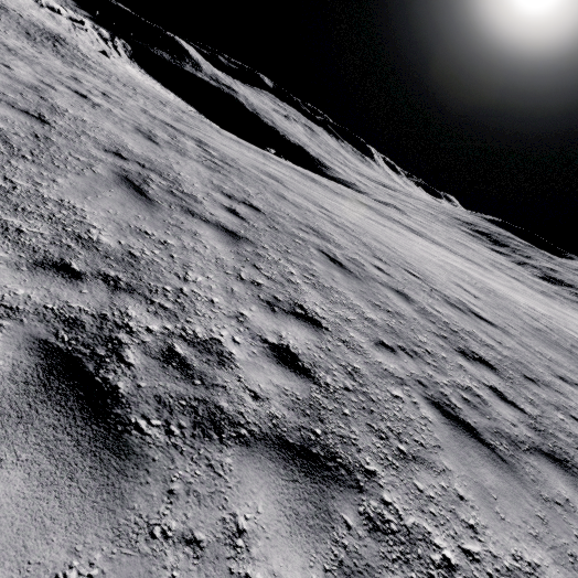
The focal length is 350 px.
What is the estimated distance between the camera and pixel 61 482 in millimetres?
1984

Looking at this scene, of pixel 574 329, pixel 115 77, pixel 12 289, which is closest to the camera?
pixel 12 289

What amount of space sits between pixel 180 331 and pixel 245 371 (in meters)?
0.71

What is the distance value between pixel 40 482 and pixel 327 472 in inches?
73.3

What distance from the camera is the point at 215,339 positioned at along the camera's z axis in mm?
3550

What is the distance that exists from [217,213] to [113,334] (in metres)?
4.04

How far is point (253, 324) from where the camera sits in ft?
13.4

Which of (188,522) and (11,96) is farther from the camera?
(11,96)

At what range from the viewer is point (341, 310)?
18.3 feet

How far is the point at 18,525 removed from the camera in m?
1.77

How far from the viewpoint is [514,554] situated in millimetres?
3036

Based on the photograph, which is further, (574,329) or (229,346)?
(574,329)

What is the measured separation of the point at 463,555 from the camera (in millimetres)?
2790

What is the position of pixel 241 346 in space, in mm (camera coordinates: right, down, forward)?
(-474, 572, 3640)

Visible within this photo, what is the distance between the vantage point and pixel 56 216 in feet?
13.1

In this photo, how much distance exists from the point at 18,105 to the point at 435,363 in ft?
27.2

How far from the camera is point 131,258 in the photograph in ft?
13.2

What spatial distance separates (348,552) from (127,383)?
74.0 inches

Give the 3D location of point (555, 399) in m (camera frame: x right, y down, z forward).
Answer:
(5.23, 2.16, 6.81)

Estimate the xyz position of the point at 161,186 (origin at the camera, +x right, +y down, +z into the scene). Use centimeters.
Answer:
(-225, -183, 630)

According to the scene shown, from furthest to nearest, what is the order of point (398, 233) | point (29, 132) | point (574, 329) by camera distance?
point (398, 233), point (574, 329), point (29, 132)

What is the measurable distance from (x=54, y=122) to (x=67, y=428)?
628 cm

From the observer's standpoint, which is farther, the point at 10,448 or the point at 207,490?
the point at 207,490
